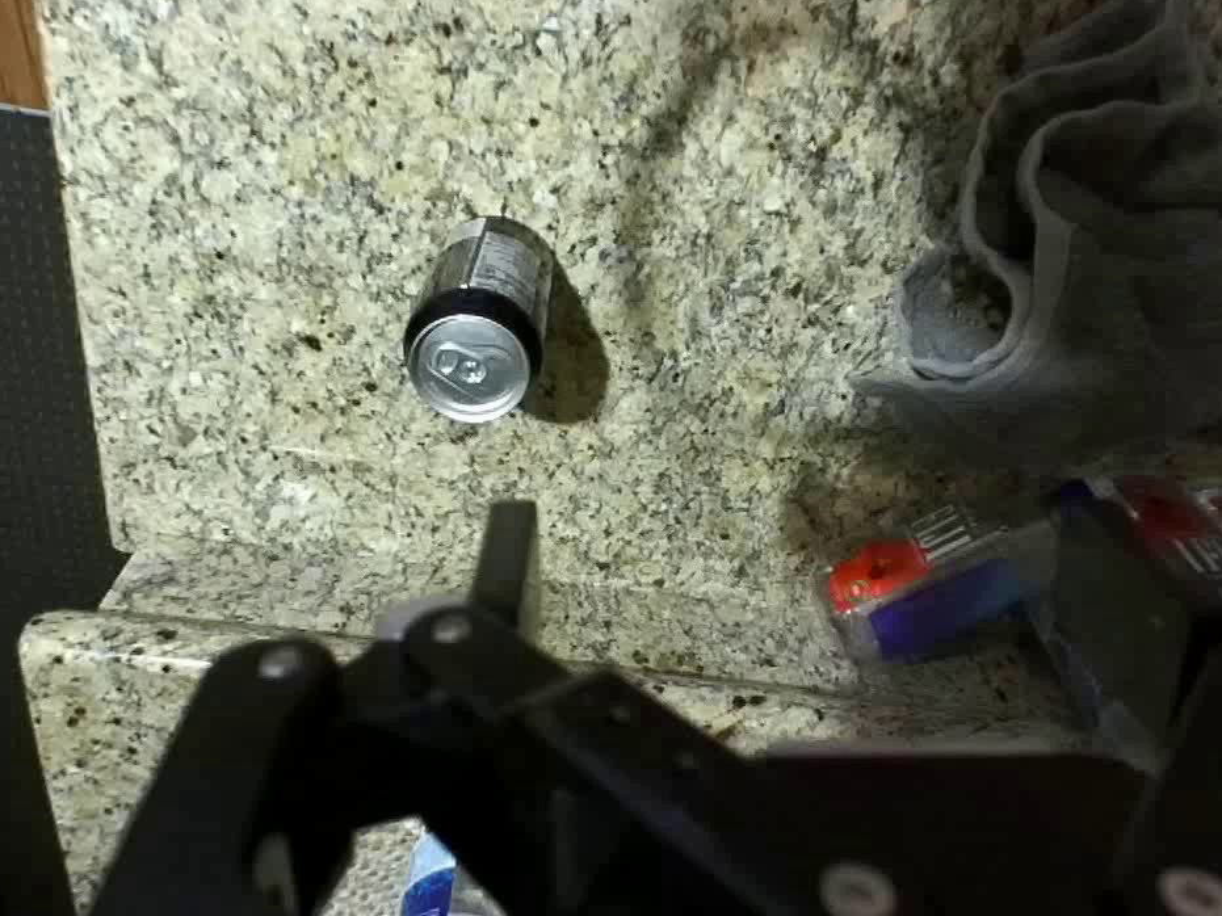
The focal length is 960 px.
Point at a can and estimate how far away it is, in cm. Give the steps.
Position in the image: (482, 303)
Edge pixels: (419, 296), (542, 341)
Size in pixels = √((542 - 419)² + (341 - 296)²) = 131 px
Physical size ≈ 5.9 cm
Depth = focal length × physical size / size in pixels = 960 × 5.9 / 131 = 43.2 cm
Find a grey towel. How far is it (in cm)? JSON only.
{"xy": [1193, 231], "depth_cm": 47.0}
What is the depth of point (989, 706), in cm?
61.7
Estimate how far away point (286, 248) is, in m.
0.527
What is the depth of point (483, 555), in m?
0.139
